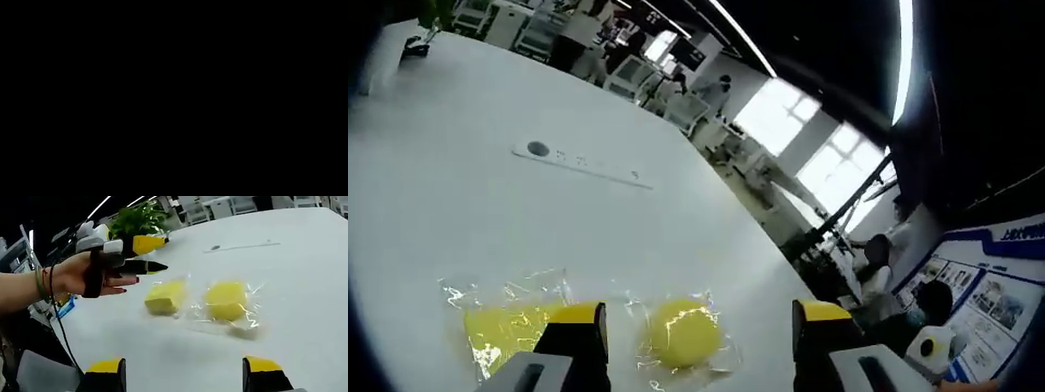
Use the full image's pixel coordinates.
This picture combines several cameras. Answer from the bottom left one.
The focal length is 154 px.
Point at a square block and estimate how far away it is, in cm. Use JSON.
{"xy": [164, 296], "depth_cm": 35.6}
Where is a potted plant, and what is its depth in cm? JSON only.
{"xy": [141, 220], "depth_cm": 74.3}
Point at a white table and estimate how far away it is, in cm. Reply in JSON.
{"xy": [314, 289], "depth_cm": 23.0}
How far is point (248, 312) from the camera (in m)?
0.264
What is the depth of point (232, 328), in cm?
25.8
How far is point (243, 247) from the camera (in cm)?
50.0
